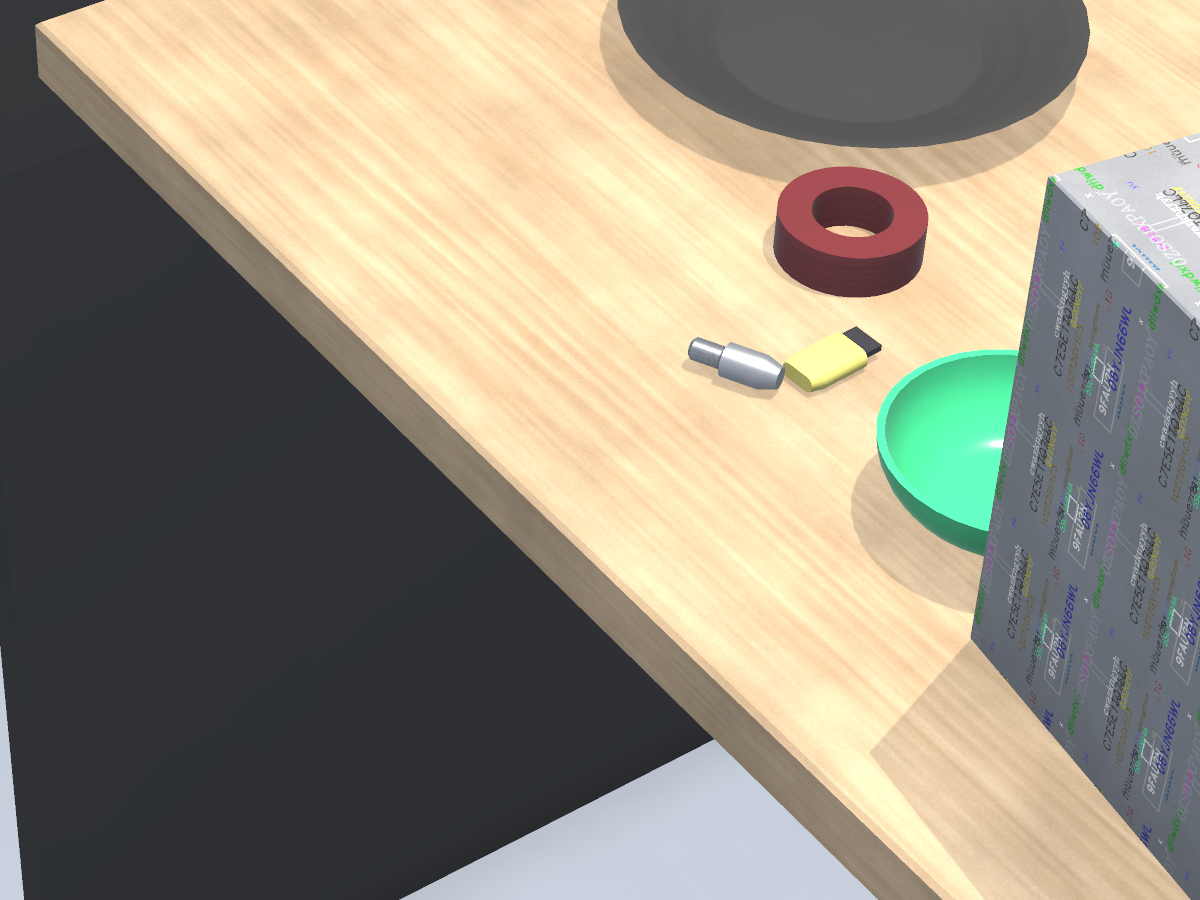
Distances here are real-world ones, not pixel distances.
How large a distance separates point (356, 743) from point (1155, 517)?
0.945 m

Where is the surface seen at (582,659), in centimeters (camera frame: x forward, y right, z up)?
(199.6, -1.0, -12.3)

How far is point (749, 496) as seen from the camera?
3.951 feet

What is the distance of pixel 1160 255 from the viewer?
99.8 cm

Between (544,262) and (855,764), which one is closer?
(855,764)

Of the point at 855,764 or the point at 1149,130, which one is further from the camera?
the point at 1149,130

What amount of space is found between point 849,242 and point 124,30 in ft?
1.076

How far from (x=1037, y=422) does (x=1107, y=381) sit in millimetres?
49

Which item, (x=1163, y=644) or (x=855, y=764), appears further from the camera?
(x=855, y=764)

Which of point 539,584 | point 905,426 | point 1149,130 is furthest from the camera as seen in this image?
point 539,584

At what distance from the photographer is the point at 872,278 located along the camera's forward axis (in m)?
1.288

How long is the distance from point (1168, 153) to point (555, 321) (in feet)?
1.006

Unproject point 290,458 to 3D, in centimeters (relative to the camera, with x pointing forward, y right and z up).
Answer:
(173.5, -15.8, -0.4)

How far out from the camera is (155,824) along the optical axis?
1.837 meters

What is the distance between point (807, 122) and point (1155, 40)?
17.3cm

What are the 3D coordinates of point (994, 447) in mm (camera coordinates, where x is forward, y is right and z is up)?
(1224, 142, 1)

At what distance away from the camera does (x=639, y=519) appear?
3.911 ft

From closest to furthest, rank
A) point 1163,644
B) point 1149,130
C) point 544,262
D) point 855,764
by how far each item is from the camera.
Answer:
point 1163,644
point 855,764
point 544,262
point 1149,130

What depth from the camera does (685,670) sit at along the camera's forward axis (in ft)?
3.776

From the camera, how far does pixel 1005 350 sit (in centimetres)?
122.2

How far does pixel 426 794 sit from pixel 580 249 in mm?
731

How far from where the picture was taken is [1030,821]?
1.092 meters

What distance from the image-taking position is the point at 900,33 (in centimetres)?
142.3
